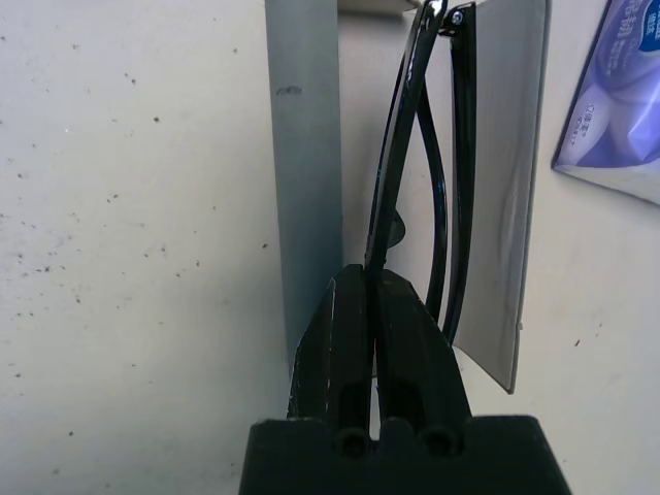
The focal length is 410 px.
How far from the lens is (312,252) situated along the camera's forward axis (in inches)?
5.98

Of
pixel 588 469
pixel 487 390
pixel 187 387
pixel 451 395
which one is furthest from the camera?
pixel 588 469

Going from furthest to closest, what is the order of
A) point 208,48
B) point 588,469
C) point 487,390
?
point 588,469 → point 487,390 → point 208,48

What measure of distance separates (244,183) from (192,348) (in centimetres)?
7.2

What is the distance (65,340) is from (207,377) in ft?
0.186

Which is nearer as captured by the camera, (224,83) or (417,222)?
(224,83)

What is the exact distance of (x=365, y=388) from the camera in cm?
7.9

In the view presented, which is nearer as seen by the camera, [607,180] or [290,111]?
[290,111]

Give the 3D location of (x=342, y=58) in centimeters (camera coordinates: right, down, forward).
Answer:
(0.7, -7.5, 16.0)

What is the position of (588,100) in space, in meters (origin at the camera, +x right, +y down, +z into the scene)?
(0.121, -0.068, 0.185)

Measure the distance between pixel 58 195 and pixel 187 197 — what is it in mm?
43

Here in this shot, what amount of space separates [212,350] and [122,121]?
0.314ft

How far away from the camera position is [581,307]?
0.235 meters

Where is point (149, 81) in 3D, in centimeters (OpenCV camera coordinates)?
(-6.2, -5.8, 14.0)

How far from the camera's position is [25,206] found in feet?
0.452

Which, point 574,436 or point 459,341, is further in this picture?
point 574,436

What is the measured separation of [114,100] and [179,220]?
4.7 cm

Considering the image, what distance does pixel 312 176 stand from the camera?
0.144 metres

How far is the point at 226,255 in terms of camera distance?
16.3 centimetres

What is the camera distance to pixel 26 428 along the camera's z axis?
15.6 cm

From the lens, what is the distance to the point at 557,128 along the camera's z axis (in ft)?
0.652

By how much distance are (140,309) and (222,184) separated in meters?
0.059

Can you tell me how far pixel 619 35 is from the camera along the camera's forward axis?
0.579 feet
